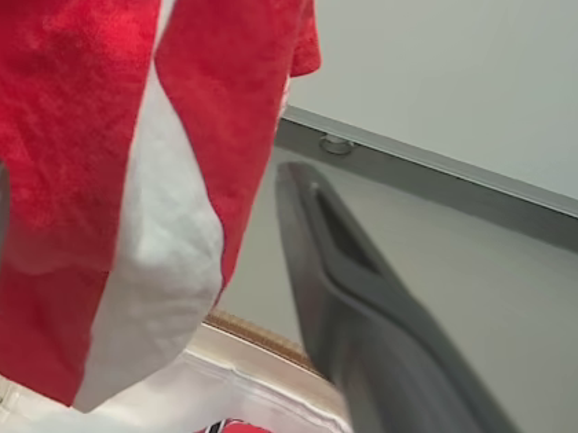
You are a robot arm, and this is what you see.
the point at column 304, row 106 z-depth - 74.5cm
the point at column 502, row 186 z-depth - 72.0cm
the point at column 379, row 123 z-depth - 72.7cm
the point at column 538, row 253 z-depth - 75.1cm
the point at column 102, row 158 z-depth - 12.2cm
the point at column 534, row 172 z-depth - 70.0cm
